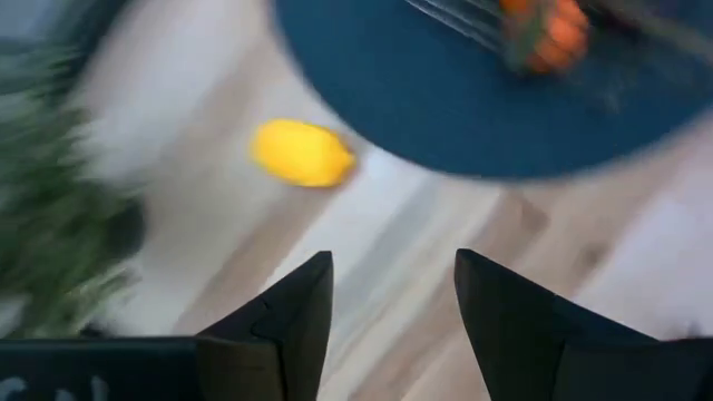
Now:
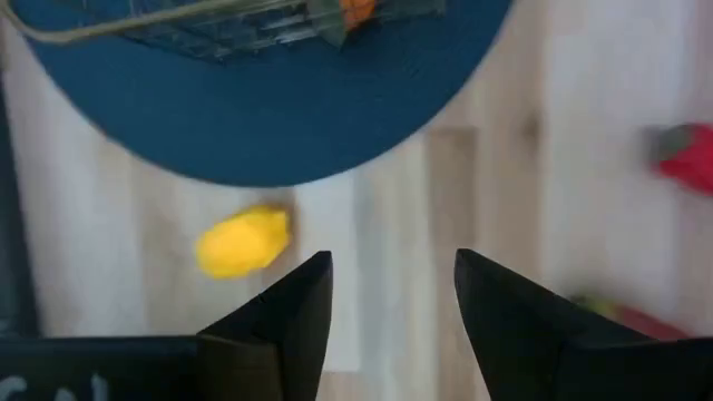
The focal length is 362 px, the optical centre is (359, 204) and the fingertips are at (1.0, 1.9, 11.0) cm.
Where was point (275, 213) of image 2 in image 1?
[344, 151]
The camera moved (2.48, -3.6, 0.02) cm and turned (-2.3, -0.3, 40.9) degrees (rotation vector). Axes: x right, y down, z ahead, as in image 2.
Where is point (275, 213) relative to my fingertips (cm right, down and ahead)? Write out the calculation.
Match in image 1: (344, 151)
Lens distortion: small
With the camera's turn undone = (344, 151) rotated by (2.3, 0.3, -40.9) degrees = (309, 160)
Parallax in y = 160 − 213 = -53 px
Pixels from centre = 160 − 204 = -44 px
Depth = (focal length × move down − pixels from centre × move ahead) ÷ parallax = (362 × (-3.6) − (-44) × 0.02) ÷ (-53) = (-1303.2 − (-0.88)) ÷ (-53) = -1302.32 ÷ (-53) = 24.6 cm
Right of the camera = (x − centre x) × depth ÷ focal length = (275 − 359) × 24.6 ÷ 362 = -5.7 cm
Down from the camera = (y − centre y) × depth ÷ focal length = (213 − 204) × 24.6 ÷ 362 = 0.6 cm
From the fingertips = (right, down, depth) − fingertips = (-5.7, 0.6, 24.6) − (1.0, 1.9, 11.0) = (-6.7, -1.3, 13.6) cm
Would closing now pinch that exact spot? no
